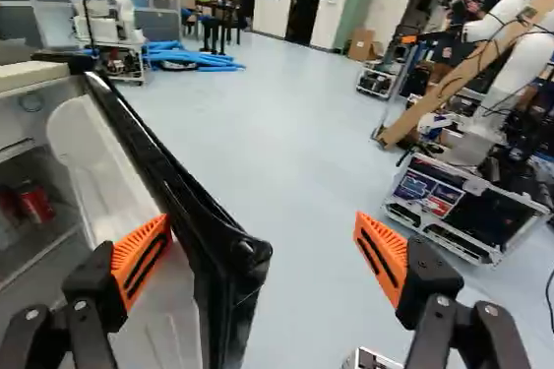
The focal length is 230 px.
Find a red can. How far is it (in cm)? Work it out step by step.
Location: (34, 203)
Edges: (24, 182), (44, 221)
Span in the image = √((44 - 24)² + (221 - 182)²) = 44 px
Real span ≈ 10.7 cm
Distance = focal length × real span / span in the image = 230 × 10.7 / 44 = 55.9 cm
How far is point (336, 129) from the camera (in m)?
2.315
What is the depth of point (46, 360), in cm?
9.5
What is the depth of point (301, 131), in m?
2.160
